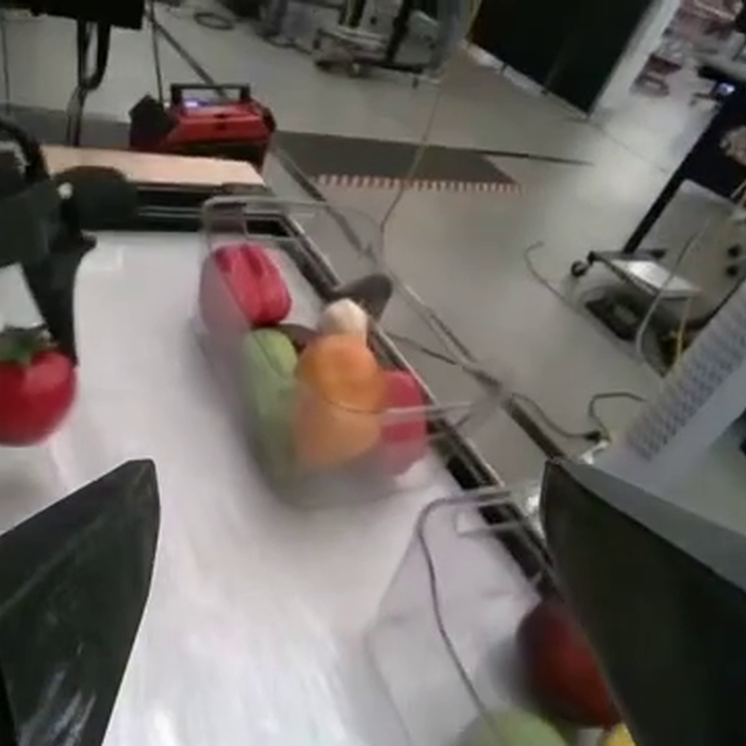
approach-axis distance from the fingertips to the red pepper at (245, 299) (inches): 17.0
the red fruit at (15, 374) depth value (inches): 14.6
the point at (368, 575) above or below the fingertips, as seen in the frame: below
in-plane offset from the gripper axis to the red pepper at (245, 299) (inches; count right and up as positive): [-1.8, -2.9]
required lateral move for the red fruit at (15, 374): left
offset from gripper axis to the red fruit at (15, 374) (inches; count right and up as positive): [-6.4, -2.8]
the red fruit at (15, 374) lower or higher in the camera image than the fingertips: higher
